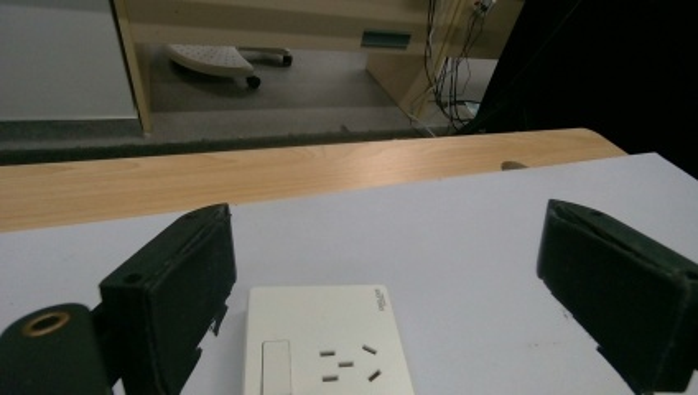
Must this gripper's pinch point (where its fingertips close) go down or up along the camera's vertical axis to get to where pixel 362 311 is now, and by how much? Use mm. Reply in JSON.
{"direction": "down", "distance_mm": 60}

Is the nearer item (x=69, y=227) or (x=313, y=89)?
(x=69, y=227)

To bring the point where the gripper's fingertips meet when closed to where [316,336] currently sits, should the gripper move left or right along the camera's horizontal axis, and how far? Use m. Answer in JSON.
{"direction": "left", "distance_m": 0.027}

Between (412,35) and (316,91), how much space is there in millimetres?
569

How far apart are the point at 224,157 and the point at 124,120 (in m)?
1.119

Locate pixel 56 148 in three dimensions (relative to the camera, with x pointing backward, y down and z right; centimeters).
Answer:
(-116.3, -16.0, -96.1)

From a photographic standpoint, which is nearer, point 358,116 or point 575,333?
point 575,333

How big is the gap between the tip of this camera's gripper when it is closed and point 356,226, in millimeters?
184

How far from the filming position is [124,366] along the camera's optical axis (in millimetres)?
62

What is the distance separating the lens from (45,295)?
0.672 ft

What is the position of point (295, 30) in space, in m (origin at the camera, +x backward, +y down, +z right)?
(-1.268, -0.596, -0.193)

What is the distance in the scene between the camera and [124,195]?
0.297 meters

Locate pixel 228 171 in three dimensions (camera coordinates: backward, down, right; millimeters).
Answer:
(-343, -25, -117)

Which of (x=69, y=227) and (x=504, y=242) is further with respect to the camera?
(x=504, y=242)

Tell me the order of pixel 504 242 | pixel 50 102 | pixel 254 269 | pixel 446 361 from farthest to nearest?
pixel 50 102 > pixel 504 242 > pixel 254 269 > pixel 446 361

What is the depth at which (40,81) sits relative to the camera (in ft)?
3.460

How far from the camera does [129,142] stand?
4.120 ft

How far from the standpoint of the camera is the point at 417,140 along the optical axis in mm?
456

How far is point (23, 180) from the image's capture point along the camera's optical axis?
0.943ft

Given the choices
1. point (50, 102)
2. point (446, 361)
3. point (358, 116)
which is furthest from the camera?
point (358, 116)

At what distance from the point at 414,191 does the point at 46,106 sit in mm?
1299

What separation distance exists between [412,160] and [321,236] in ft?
0.610

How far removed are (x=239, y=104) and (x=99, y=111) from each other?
53.6 centimetres

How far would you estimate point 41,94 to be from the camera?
1.080 meters

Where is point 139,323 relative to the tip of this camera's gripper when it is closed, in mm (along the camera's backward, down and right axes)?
(54, 14, -45)

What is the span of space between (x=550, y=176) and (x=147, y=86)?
1447 millimetres

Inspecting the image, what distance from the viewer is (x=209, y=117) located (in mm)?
1459
